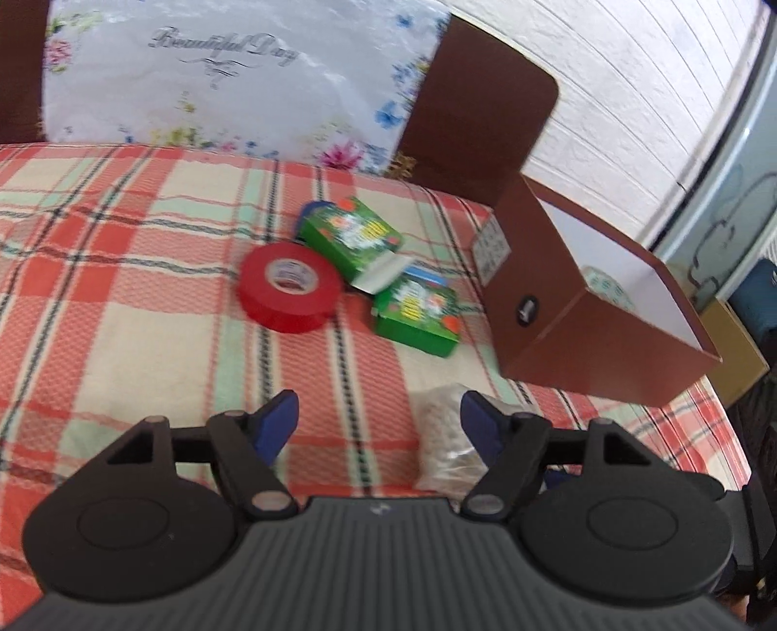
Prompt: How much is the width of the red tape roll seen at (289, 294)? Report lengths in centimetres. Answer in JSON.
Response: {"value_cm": 6.7}

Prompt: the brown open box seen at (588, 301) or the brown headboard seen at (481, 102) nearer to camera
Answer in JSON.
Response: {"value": "brown open box"}

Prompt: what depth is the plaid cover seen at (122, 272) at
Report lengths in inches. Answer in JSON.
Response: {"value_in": 7.7}

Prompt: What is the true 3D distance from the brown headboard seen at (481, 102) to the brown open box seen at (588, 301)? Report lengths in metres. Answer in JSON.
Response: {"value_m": 0.325}

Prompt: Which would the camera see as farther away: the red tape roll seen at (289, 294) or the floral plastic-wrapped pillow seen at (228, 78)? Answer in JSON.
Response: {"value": "floral plastic-wrapped pillow"}

